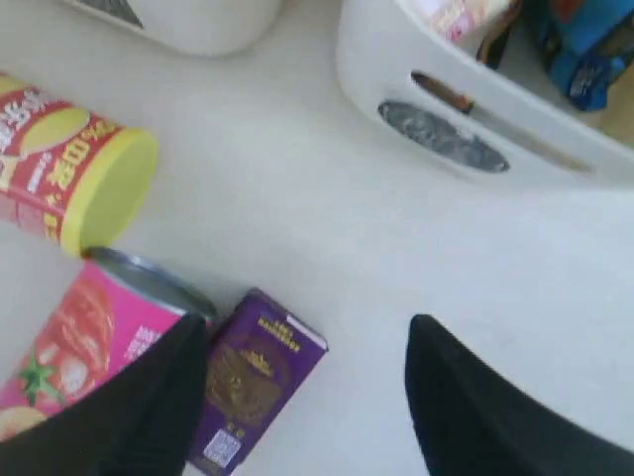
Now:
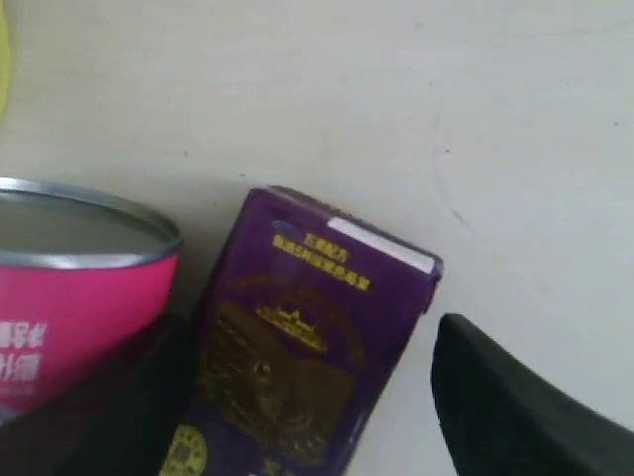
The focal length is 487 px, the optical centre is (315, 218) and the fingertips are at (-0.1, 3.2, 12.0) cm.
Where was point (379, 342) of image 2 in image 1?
[294, 377]
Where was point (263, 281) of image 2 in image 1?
[247, 338]
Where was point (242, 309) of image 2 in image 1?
[233, 350]
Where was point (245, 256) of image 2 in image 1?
[245, 324]
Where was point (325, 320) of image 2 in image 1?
[275, 361]
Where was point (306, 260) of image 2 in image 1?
[272, 333]
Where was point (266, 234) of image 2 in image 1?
[256, 317]
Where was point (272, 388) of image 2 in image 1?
[239, 390]
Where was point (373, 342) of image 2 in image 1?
[292, 376]
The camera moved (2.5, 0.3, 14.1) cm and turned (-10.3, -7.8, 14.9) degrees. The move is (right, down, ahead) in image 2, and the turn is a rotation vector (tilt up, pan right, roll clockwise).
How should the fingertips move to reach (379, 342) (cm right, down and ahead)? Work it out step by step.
In image 1: (294, 377)
Lens distortion: small
With the camera's turn undone = (294, 377) rotated by (10.3, 7.8, -14.9) degrees = (389, 278)
Parallax in y = 278 - 342 = -64 px
Pixels from centre = 278 - 218 = 60 px
Depth = (focal length × move down - pixels from centre × move ahead) / parallax = (487 × 0.3 - 60 × 14.1) / (-64) = (146.1 - 846) / (-64) = -699.9 / (-64) = 10.9 cm
Right of the camera = (x - centre x) × depth / focal length = (379 - 315) × 10.9 / 487 = 1.4 cm
Down from the camera = (y - centre y) × depth / focal length = (342 - 218) × 10.9 / 487 = 2.8 cm
From the fingertips = (right, down, depth) - fingertips = (1.4, 2.8, 10.9) - (-0.1, 3.2, 12.0) = (1.5, -0.4, -1.1) cm
If I closed now, would that point be between the fingertips? yes
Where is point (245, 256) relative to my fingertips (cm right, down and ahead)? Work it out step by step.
In image 1: (245, 324)
Lens distortion: small
With the camera's turn undone = (245, 324) rotated by (10.3, 7.8, -14.9) degrees = (330, 241)
Parallax in x = 330 - 245 = 85 px
Pixels from centre = 330 - 315 = 15 px
Depth = (focal length × move right - pixels from centre × move ahead) / parallax = (487 × 2.5 - 15 × 14.1) / 85 = (1217.5 - 211.5) / 85 = 1006 / 85 = 11.8 cm
Right of the camera = (x - centre x) × depth / focal length = (245 - 315) × 11.8 / 487 = -1.7 cm
Down from the camera = (y - centre y) × depth / focal length = (256 - 218) × 11.8 / 487 = 0.9 cm
From the fingertips = (right, down, depth) - fingertips = (-1.7, 0.9, 11.8) - (-0.1, 3.2, 12.0) = (-1.6, -2.3, -0.2) cm
If I closed now, would that point be between the fingertips? no
